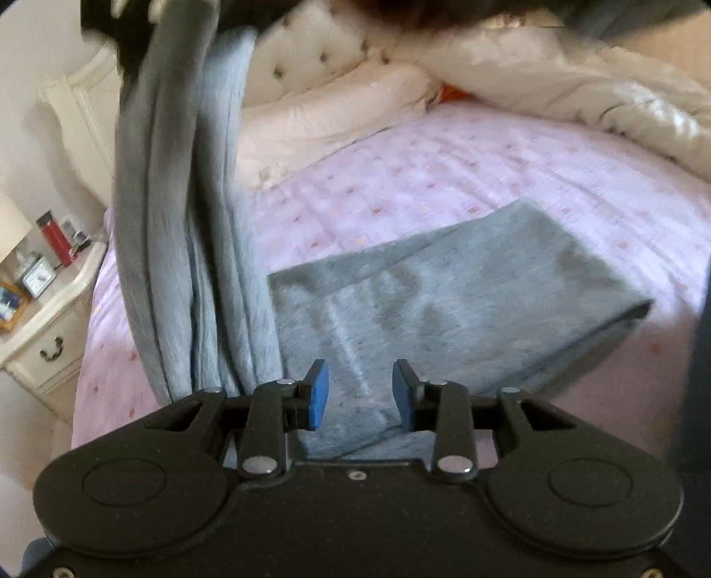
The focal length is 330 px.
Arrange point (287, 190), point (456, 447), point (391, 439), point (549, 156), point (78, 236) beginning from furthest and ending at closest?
point (78, 236) → point (287, 190) → point (549, 156) → point (391, 439) → point (456, 447)

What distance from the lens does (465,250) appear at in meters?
0.301

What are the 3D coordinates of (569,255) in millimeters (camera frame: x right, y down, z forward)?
(194, -33, 263)

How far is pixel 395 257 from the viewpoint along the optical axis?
1.026ft

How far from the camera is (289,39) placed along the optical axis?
0.766 metres

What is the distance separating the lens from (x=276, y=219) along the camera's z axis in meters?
0.465

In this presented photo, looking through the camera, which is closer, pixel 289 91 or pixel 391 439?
pixel 391 439

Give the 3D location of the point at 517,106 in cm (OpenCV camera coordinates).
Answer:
(32.7, -38.1, 55.7)

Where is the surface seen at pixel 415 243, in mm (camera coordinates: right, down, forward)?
(54, -46, 314)

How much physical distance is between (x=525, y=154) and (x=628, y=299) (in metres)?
0.306

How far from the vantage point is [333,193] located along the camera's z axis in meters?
0.472

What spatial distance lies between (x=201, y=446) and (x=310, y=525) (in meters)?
0.033

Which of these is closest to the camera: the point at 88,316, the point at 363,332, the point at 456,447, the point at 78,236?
the point at 456,447

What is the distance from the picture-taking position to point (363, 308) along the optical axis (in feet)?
0.929

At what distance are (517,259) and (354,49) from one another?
0.946 metres

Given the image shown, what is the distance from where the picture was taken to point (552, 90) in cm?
47.7

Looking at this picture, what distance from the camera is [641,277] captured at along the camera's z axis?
0.714 ft

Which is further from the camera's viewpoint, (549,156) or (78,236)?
(78,236)

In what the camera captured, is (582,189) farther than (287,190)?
No

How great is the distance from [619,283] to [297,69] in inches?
38.89

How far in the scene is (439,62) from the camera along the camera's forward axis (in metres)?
0.630

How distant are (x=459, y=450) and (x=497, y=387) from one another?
0.158m

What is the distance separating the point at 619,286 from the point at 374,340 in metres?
0.217
